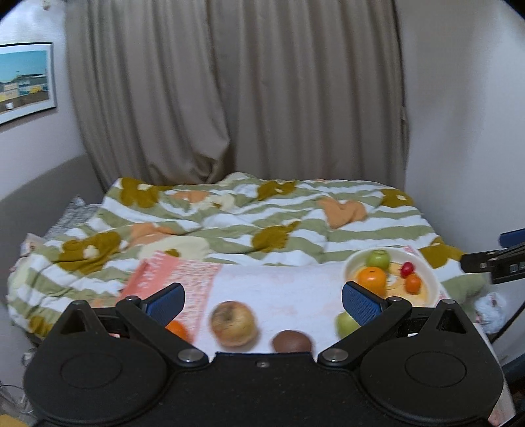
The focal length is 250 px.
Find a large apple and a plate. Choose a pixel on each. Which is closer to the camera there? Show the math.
Large apple: at (233, 323), depth ≈ 33.8 cm
Plate: at (430, 279), depth ≈ 39.6 cm
Depths: 33.8 < 39.6
Closer: large apple
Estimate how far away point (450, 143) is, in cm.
82.2
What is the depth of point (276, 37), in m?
1.082
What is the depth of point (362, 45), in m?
1.066
